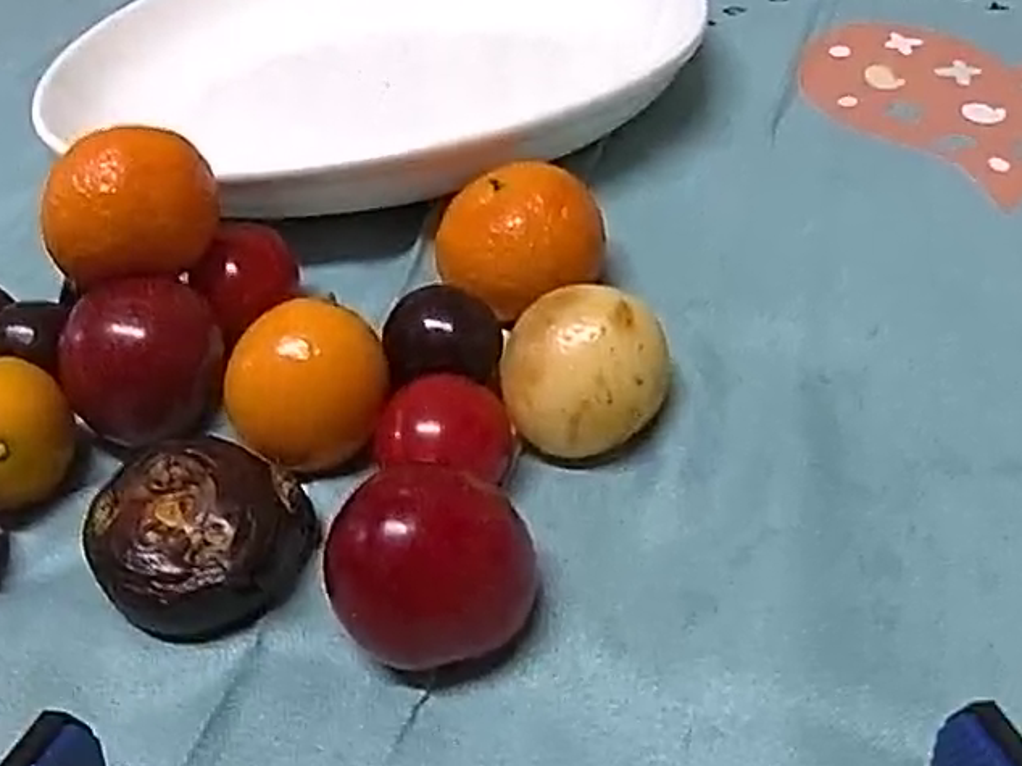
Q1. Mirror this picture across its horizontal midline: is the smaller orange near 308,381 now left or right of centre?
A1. left

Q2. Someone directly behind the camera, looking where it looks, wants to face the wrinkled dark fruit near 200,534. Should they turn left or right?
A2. left

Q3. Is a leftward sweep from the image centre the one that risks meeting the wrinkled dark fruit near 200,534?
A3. yes

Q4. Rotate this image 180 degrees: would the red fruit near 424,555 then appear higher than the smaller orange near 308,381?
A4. yes

